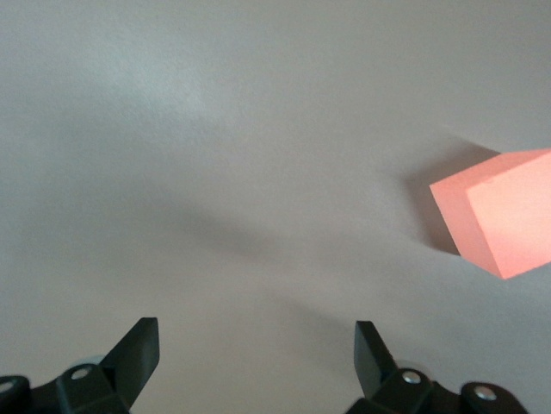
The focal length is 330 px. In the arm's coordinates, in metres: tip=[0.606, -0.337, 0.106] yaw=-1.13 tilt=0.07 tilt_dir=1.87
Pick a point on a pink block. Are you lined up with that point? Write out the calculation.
Pink block: pixel (494, 204)
Going straight down, the gripper lands at: (275, 275)
Offset right in the image ≈ 0.136 m
Offset up in the image ≈ 0.060 m
Image right, in the arm's axes = (cos(yaw), sin(yaw)) = (cos(-1.13), sin(-1.13)) = (0.427, -0.904)
Image up, in the arm's axes = (-sin(yaw), cos(yaw)) = (0.904, 0.427)
Move = offset right × image right + offset up × image up = 0.136 × (0.427, -0.904) + 0.060 × (0.904, 0.427) = (0.112, -0.097) m
Goal = tip + move = (0.606, -0.337) + (0.112, -0.097) = (0.718, -0.434) m
Distance to move = √(0.112² + (-0.097)²) = 0.148 m
Lined up (within 0.02 m)? 0.148 ≥ 0.02, so no
